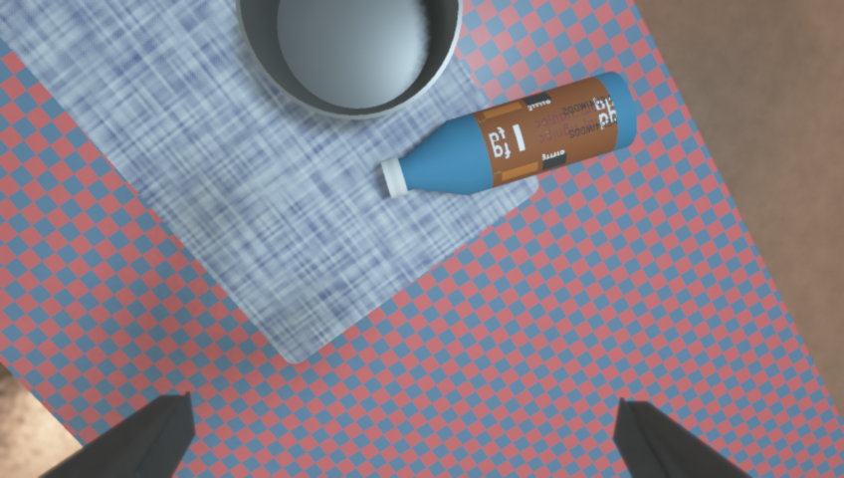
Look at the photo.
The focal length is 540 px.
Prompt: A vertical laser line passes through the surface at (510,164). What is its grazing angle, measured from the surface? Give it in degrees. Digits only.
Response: 65

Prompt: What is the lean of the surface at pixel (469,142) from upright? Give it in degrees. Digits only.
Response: 67

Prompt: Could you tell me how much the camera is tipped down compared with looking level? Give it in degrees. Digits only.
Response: 76

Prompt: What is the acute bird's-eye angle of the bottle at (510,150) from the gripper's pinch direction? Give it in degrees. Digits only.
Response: 18

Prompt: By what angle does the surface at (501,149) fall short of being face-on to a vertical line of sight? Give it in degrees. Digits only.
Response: 1

